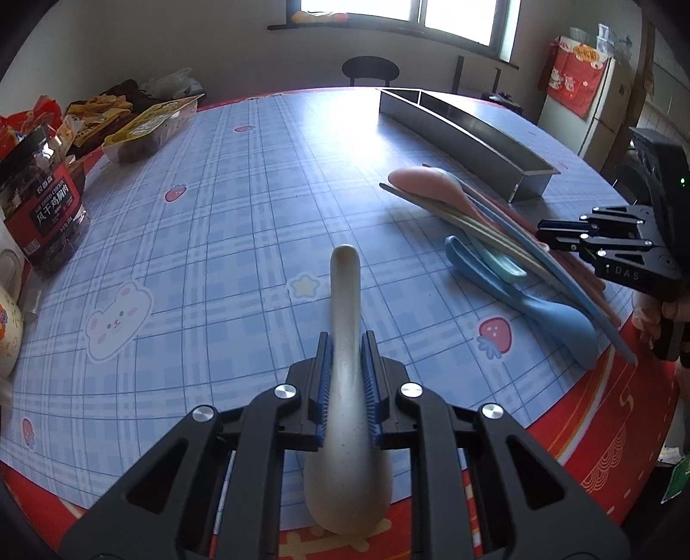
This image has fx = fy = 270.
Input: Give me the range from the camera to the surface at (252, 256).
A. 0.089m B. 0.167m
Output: B. 0.167m
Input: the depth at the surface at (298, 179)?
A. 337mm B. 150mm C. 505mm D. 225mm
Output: D. 225mm
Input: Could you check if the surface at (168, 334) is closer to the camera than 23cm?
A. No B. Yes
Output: B. Yes
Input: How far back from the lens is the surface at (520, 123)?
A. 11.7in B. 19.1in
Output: B. 19.1in
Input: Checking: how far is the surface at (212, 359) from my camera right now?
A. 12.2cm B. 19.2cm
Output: A. 12.2cm
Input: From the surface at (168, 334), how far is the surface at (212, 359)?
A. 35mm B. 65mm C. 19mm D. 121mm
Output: A. 35mm
